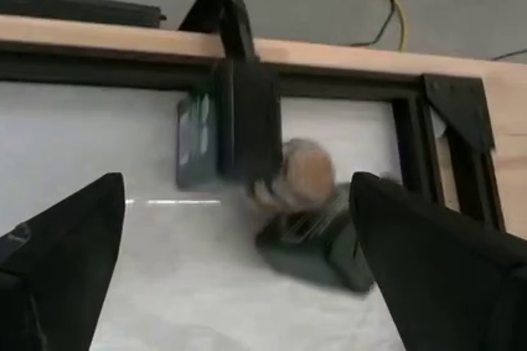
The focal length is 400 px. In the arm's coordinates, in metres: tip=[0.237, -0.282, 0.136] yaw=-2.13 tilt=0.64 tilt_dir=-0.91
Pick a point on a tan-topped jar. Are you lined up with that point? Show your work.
Tan-topped jar: pixel (304, 170)
Where the gripper would land, going straight down: (163, 211)
Offset right in the picture ≈ 0.067 m
Offset up in the picture ≈ 0.021 m
Picture right, in the arm's axes = (cos(yaw), sin(yaw)) = (cos(-2.13), sin(-2.13)) = (-0.531, -0.848)
Picture up, in the arm's axes = (-sin(yaw), cos(yaw)) = (0.848, -0.531)
Move = offset right * picture right + offset up * picture up = 0.067 * (-0.531, -0.848) + 0.021 * (0.848, -0.531) = (-0.018, -0.068) m
Goal = tip + move = (0.237, -0.282) + (-0.018, -0.068) = (0.219, -0.350) m
Distance to move = sqrt((-0.018)^2 + (-0.068)^2) = 0.070 m
Lined up (within 0.02 m)? 0.070 >= 0.02, so no
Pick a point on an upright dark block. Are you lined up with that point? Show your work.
Upright dark block: pixel (228, 140)
Where the gripper would land, going straight down: (163, 211)
Offset right in the picture ≈ 0.019 m
Offset up in the picture ≈ 0.031 m
Picture right, in the arm's axes = (cos(yaw), sin(yaw)) = (cos(-2.13), sin(-2.13)) = (-0.531, -0.848)
Picture up, in the arm's axes = (-sin(yaw), cos(yaw)) = (0.848, -0.531)
Move = offset right * picture right + offset up * picture up = 0.019 * (-0.531, -0.848) + 0.031 * (0.848, -0.531) = (0.016, -0.033) m
Goal = tip + move = (0.237, -0.282) + (0.016, -0.033) = (0.253, -0.315) m
Distance to move = sqrt(0.016^2 + (-0.033)^2) = 0.037 m
Lined up (within 0.02 m)? 0.037 >= 0.02, so no
